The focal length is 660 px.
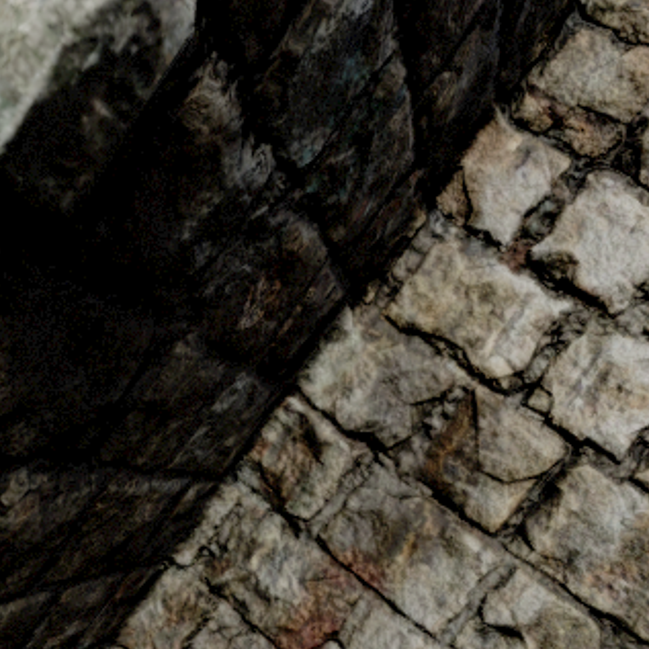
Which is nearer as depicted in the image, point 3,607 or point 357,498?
point 3,607

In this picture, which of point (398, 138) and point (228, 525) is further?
point (228, 525)

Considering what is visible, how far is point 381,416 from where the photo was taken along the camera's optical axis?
2.45 m

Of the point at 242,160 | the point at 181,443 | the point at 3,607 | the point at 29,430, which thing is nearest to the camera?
the point at 29,430

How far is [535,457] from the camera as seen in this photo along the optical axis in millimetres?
2327

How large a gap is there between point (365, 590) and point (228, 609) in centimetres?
54

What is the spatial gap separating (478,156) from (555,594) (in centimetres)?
156

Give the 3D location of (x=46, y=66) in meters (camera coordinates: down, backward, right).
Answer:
(-0.29, -0.77, -0.32)

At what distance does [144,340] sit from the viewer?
1374 millimetres

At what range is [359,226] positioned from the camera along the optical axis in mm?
2119

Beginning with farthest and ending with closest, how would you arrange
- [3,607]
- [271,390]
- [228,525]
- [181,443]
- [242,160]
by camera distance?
[228,525]
[271,390]
[181,443]
[3,607]
[242,160]

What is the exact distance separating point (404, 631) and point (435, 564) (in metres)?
0.27

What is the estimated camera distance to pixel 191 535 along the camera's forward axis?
2418 mm

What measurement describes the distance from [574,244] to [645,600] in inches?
47.5

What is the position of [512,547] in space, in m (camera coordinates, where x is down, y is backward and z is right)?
(0.78, -2.27, 0.63)

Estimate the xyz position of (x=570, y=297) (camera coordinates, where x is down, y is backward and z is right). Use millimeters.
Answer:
(-61, -2439, 817)

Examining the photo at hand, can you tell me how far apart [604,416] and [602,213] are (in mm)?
694

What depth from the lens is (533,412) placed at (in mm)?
2366

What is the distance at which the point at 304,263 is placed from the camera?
190 centimetres

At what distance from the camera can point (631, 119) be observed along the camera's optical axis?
2.55 meters

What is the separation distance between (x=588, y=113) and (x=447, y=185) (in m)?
0.51

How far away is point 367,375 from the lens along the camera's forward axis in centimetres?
250

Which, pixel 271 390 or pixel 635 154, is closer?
pixel 271 390
